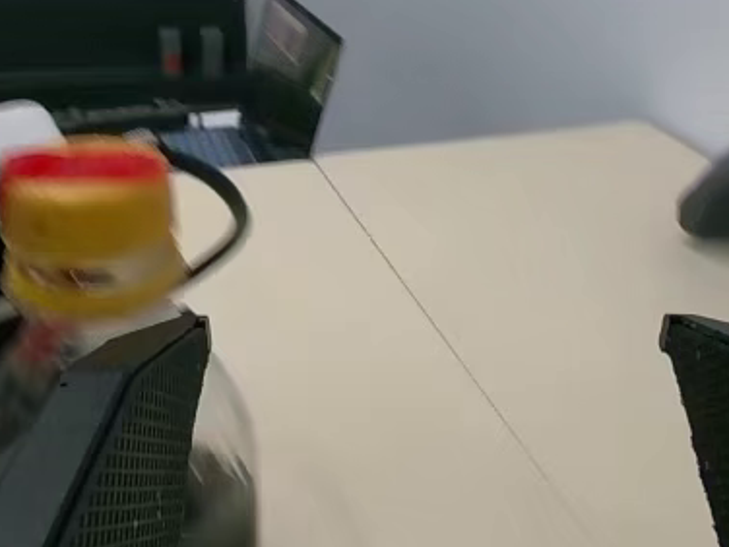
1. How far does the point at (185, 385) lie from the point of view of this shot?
9.2 cm
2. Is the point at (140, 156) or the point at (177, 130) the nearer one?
the point at (140, 156)
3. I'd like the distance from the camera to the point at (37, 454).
6.7 cm
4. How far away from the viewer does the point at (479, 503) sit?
37.9 cm
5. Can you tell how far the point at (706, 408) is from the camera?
9.2 cm
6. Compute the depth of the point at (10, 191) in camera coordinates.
12.3 cm
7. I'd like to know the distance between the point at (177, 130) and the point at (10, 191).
92.8 cm
